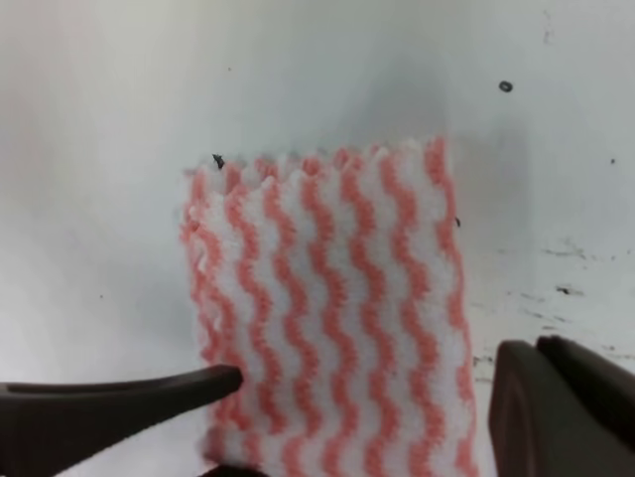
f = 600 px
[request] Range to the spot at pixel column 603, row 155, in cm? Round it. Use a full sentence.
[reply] From the lens, the spot at pixel column 603, row 155 is about 17 centimetres away.
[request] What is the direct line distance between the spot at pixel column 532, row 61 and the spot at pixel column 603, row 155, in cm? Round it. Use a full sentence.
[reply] Measured in 3D, the distance from the spot at pixel column 532, row 61 to the spot at pixel column 603, row 155 is 3 centimetres.
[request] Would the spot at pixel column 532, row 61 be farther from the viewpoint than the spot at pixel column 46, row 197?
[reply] no
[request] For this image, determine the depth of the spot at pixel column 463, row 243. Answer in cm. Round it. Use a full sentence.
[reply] Relative to the camera, the spot at pixel column 463, row 243 sits at a depth of 19 centimetres.
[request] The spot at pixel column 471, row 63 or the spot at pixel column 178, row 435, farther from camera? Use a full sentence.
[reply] Comparing the spot at pixel column 471, row 63 with the spot at pixel column 178, row 435, the object at greater depth is the spot at pixel column 178, row 435.
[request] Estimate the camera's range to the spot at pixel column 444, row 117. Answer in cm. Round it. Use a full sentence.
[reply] The spot at pixel column 444, row 117 has a depth from the camera of 19 centimetres.
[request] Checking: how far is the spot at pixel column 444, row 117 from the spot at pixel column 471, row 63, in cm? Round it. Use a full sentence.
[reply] distance from the spot at pixel column 444, row 117 to the spot at pixel column 471, row 63 is roughly 2 centimetres
